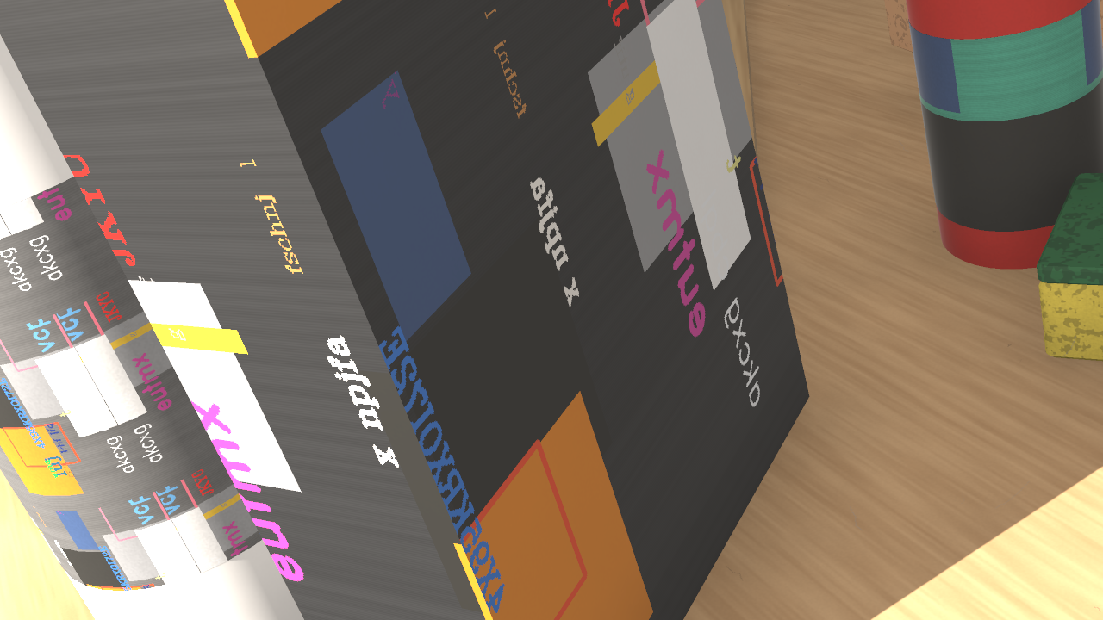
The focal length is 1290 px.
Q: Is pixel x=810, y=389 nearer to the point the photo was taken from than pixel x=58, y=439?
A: no
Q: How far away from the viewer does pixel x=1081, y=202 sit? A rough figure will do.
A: 398 millimetres from the camera.
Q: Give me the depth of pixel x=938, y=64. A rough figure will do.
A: Roughly 413 millimetres.
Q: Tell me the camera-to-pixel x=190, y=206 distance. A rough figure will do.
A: Close to 238 millimetres.
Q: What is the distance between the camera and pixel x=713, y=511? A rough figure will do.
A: 355 millimetres from the camera.
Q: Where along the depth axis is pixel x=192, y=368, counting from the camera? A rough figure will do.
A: 270 millimetres, roughly.
